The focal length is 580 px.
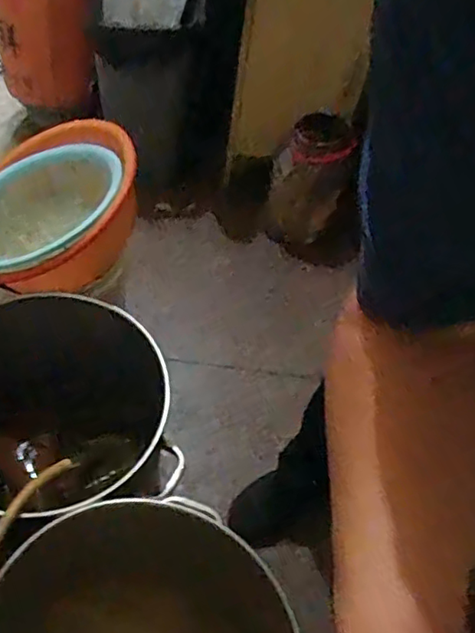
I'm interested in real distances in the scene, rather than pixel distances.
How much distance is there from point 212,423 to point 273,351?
0.879 feet

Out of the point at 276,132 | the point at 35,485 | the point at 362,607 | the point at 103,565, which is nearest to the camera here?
the point at 362,607

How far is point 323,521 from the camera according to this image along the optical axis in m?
1.21

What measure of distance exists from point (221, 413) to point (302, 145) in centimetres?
69.8

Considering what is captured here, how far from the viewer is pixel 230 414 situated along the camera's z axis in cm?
139.4

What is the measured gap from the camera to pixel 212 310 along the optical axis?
5.640 ft

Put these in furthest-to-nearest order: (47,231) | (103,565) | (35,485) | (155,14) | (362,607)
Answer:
1. (155,14)
2. (47,231)
3. (103,565)
4. (35,485)
5. (362,607)

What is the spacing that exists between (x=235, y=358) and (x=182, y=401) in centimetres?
19.5

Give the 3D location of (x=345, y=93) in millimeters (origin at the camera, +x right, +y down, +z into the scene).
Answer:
(247, -540, 1641)

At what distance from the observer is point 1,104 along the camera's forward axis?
6.855 ft

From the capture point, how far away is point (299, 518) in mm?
1214

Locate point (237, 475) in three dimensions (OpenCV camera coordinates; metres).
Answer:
(-0.005, 0.359, 1.280)

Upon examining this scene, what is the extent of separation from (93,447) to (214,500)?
31.6cm

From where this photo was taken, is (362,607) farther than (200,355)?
No

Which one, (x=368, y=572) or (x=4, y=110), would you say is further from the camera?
(x=4, y=110)

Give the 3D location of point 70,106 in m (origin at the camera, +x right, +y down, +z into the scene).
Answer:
(-0.600, -0.726, 2.096)

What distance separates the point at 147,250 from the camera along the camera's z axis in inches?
72.95

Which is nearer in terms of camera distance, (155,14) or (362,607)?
(362,607)

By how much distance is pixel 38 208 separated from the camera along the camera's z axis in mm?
1188

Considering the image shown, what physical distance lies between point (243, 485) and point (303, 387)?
31.1 cm

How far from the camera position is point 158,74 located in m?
1.60

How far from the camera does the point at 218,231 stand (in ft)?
5.96

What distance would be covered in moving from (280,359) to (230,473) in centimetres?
35.3
